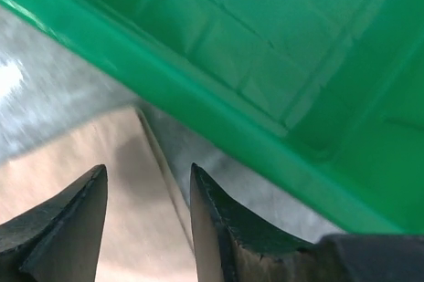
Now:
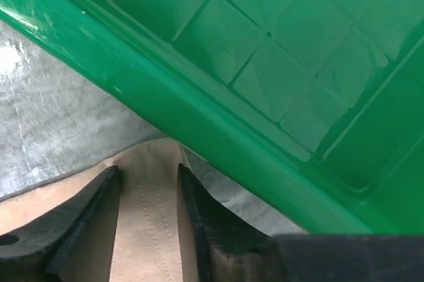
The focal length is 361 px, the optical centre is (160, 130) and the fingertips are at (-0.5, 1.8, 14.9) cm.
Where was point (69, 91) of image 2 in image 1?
[42, 69]
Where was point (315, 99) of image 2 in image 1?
[274, 69]
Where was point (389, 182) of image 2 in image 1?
[349, 144]
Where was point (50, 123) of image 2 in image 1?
[26, 99]
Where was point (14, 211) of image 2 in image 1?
out of view
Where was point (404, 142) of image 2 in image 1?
[361, 106]
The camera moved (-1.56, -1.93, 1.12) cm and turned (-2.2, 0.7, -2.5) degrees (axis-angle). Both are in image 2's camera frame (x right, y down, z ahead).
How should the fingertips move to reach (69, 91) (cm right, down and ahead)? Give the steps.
In image 1: (42, 69)
Lens distortion: small
Without the rotation = (42, 69) rotated by (2.2, -0.7, 2.5) degrees = (39, 49)
Disparity in y = 49 - 91 = -42 px
Pixels from centre = 49 - 130 = -81 px
Depth = (focal length × move down - pixels from centre × move ahead) / disparity = (361 × (-1.93) - (-81) × 1.12) / (-42) = (-696.73 - (-90.72)) / (-42) = -606.01 / (-42) = 14.4 cm
Right of the camera = (x - centre x) × depth / focal length = (69 - 160) × 14.4 / 361 = -3.6 cm
Down from the camera = (y - centre y) × depth / focal length = (91 - 130) × 14.4 / 361 = -1.6 cm
From the fingertips = (right, down, depth) - fingertips = (-3.6, -1.6, 14.4) - (-0.5, 1.8, 14.9) = (-3.1, -3.4, -0.5) cm
Between the fingers? no
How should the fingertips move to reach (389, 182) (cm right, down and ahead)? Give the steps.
In image 1: (349, 144)
Lens distortion: small
Without the rotation = (349, 144) rotated by (2.2, -0.7, 2.5) degrees = (343, 138)
Disparity in x = 343 - 389 = -46 px
Pixels from centre = 343 - 160 = 183 px
Depth = (focal length × move right - pixels from centre × move ahead) / disparity = (361 × (-1.56) - 183 × 1.12) / (-46) = (-563.16 - 204.96) / (-46) = -768.12 / (-46) = 16.7 cm
Right of the camera ≈ 10.8 cm
Down from the camera ≈ 2.5 cm
From the fingertips = (right, down, depth) - fingertips = (10.8, 2.5, 16.7) - (-0.5, 1.8, 14.9) = (11.3, 0.7, 1.8) cm
Between the fingers? no
